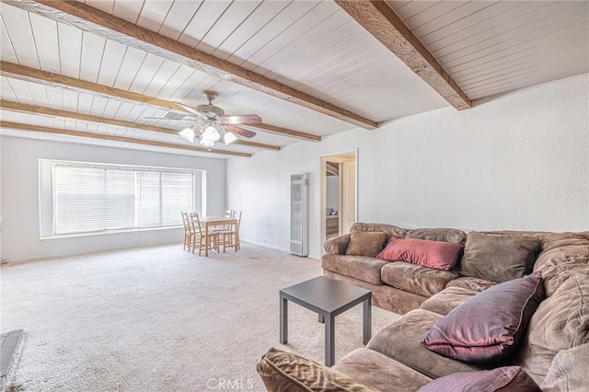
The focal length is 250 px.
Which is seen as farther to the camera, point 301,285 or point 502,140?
point 502,140

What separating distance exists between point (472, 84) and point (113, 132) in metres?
5.28

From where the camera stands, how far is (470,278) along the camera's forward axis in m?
2.42

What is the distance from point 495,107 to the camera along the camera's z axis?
2.84 metres

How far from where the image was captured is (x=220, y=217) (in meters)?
6.04

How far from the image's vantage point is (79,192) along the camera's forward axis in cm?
541

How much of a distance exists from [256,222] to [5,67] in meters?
4.97

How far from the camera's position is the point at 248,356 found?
77.4 inches

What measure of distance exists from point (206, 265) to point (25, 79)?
10.8 ft

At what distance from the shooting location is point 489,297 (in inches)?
50.8

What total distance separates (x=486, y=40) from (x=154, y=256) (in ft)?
19.2

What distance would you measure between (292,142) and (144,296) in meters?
3.71

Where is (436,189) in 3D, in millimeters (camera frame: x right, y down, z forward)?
(1855, -90, 3299)

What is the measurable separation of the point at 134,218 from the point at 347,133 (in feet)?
17.6

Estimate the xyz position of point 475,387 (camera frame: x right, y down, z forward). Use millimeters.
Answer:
(503, 534, 704)

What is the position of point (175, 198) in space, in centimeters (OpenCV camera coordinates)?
(-320, 6, 680)

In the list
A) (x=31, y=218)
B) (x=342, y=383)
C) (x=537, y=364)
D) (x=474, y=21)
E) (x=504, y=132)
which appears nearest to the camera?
(x=342, y=383)

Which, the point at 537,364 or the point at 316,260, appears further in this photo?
the point at 316,260

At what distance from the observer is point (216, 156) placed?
6.94m

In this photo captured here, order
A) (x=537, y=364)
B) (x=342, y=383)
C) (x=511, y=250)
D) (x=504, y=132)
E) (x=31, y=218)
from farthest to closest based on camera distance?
(x=31, y=218) → (x=504, y=132) → (x=511, y=250) → (x=537, y=364) → (x=342, y=383)

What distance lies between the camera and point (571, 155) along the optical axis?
2416 mm

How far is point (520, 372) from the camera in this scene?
2.32 ft
